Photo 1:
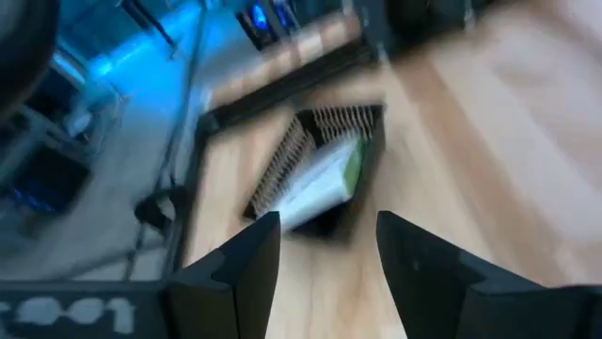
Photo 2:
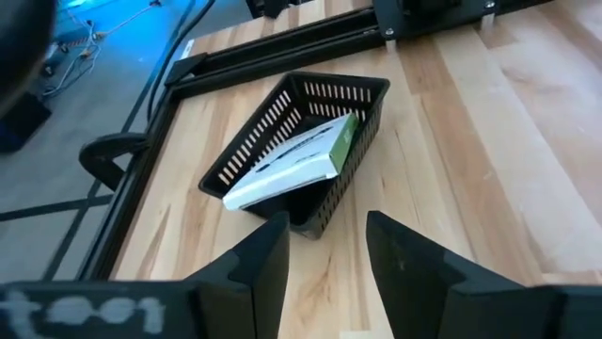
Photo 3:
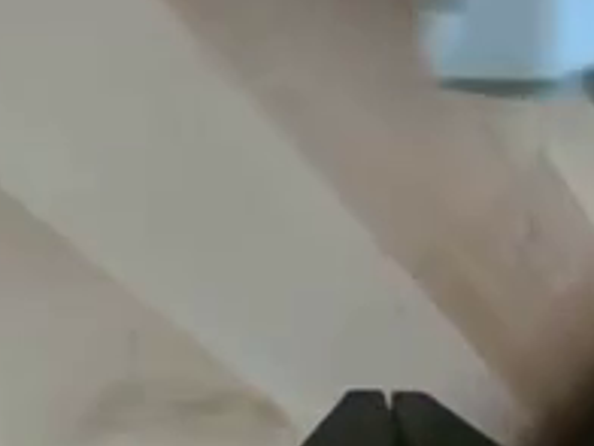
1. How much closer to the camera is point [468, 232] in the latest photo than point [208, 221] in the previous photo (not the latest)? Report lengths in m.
0.05 metres
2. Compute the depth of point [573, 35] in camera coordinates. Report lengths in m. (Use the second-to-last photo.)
about 0.29 metres
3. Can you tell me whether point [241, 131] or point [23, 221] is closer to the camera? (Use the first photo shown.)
point [241, 131]
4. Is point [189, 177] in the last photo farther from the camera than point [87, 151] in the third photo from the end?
nope
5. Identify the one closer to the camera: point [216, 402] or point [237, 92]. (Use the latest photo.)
point [237, 92]
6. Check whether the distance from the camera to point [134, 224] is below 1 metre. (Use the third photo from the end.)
nope
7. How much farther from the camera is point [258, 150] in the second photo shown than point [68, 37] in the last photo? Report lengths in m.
0.12 metres
